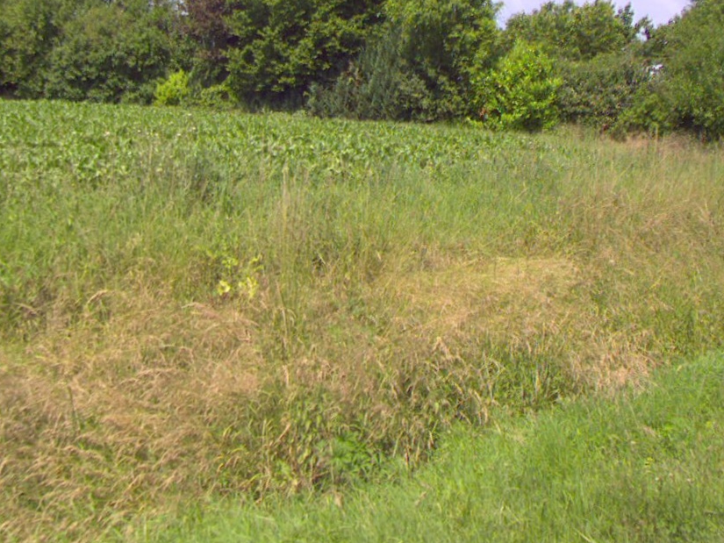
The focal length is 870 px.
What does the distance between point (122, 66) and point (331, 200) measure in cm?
2587

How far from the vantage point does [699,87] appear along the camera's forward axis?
2464 cm

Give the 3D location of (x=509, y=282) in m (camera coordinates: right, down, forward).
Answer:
(1.34, 0.09, 8.40)

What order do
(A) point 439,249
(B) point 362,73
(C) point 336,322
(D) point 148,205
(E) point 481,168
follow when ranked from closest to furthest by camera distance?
(C) point 336,322
(D) point 148,205
(A) point 439,249
(E) point 481,168
(B) point 362,73

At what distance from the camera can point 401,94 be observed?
92.4 feet

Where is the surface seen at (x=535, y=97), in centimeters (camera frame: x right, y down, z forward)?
(507, -496, 2635)

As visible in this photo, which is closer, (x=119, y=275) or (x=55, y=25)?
(x=119, y=275)

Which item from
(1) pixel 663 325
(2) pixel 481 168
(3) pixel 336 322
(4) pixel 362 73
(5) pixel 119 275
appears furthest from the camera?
(4) pixel 362 73

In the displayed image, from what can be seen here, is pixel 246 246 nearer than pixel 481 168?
Yes

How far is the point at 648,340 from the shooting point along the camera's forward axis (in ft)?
25.6

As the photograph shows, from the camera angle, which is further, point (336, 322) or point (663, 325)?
point (663, 325)

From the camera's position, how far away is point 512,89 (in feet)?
86.9

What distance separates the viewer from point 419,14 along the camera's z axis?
26.9m

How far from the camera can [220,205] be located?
832 centimetres

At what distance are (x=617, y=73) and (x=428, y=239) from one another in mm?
18927

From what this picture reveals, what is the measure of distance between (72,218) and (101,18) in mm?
29978

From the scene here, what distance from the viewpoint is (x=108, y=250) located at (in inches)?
259

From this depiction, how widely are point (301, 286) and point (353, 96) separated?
2250cm

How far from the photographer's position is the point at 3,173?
26.8 ft

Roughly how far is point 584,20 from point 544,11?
6.13ft

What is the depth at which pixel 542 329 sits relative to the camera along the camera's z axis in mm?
7662

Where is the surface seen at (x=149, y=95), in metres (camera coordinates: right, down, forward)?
(-8.31, -6.61, 32.96)

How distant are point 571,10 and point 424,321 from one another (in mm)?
44156
